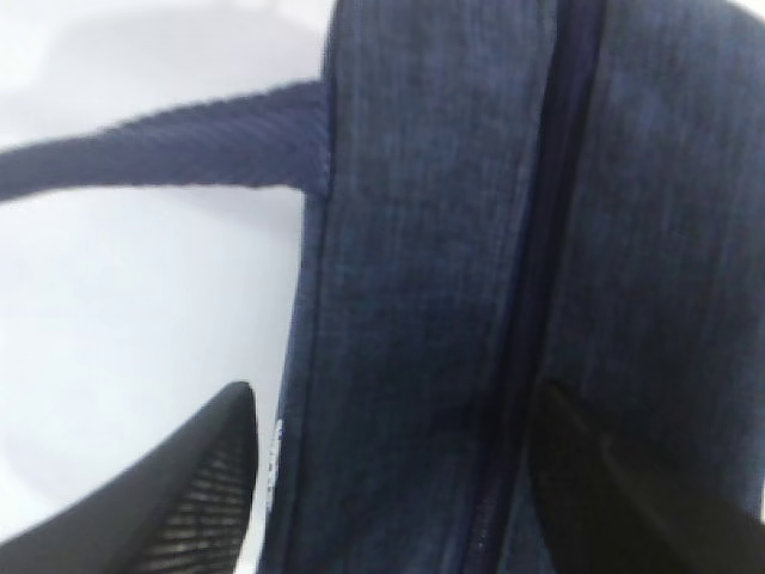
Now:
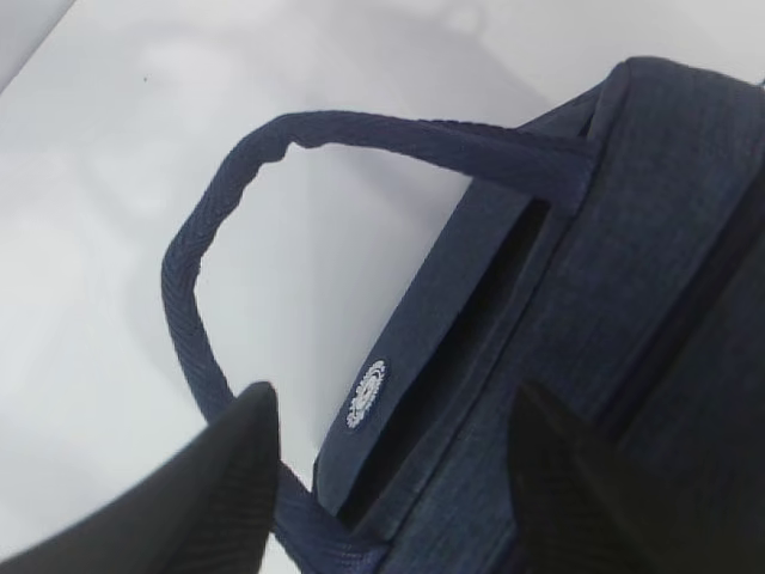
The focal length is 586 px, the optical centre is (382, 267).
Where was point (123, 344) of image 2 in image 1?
[21, 498]
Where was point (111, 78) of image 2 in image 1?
out of view
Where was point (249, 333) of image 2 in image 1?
[153, 432]
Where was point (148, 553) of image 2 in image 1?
on the gripper
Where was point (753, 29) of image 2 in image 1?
out of view
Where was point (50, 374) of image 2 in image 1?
out of view
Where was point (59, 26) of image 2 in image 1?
out of view
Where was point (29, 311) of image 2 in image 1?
out of view
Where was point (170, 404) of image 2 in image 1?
hidden
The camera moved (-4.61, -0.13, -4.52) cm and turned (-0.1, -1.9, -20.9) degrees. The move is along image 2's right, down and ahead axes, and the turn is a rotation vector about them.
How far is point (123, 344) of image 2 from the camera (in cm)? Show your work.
Same point in image 1: (21, 498)
Lens distortion: small
Without the rotation = (21, 498) rotated by (0.1, 1.9, 20.9) degrees = (-10, 355)
Disparity in x = -10 - 123 = -133 px
Pixels from centre = -10 - 382 = -392 px
Depth = (focal length × move right - pixels from centre × move ahead) / disparity = (586 × (-4.61) - (-392) × (-4.52)) / (-133) = (-2701.46 - 1771.84) / (-133) = -4473.3 / (-133) = 33.6 cm
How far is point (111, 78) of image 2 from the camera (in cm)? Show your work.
Same point in image 1: out of view, so can't triangulate
Depth ≈ 33.4 cm
